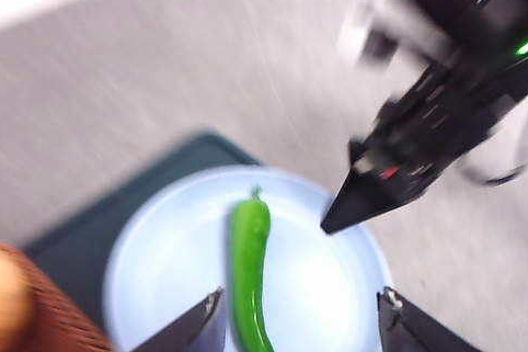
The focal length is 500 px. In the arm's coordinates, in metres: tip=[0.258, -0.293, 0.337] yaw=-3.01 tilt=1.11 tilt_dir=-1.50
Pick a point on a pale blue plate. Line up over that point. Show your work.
Pale blue plate: pixel (318, 302)
Going straight down, the gripper lands: below the picture
Error right in the picture: about 0.043 m
Error up in the picture: about 0.164 m
Picture right, in the arm's axes = (cos(yaw), sin(yaw)) = (cos(-3.01), sin(-3.01)) = (-0.991, -0.131)
Picture up, in the arm's axes = (-sin(yaw), cos(yaw)) = (0.131, -0.991)
Move = error right * picture right + error up * picture up = 0.043 * (-0.991, -0.131) + 0.164 * (0.131, -0.991) = (-0.021, -0.168) m
Goal = tip + move = (0.258, -0.293) + (-0.021, -0.168) = (0.237, -0.461) m
Distance to move = sqrt((-0.021)^2 + (-0.168)^2) = 0.169 m
Lined up before the move (within 0.02 m)? 0.169 >= 0.02, so no
